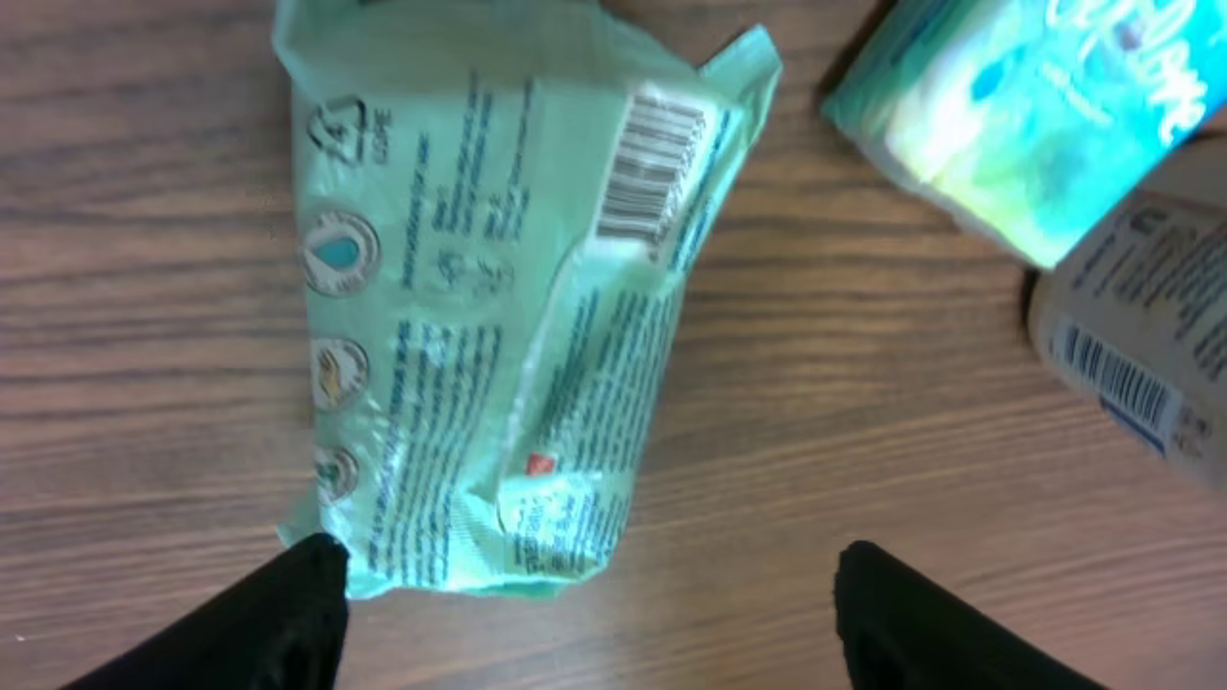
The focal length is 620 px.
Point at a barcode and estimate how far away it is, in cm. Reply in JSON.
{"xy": [666, 123], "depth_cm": 9.4}
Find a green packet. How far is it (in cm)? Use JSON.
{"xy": [522, 150], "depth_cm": 9.0}
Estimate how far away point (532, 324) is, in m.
0.102
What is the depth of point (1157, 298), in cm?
11.9
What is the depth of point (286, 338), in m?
0.131
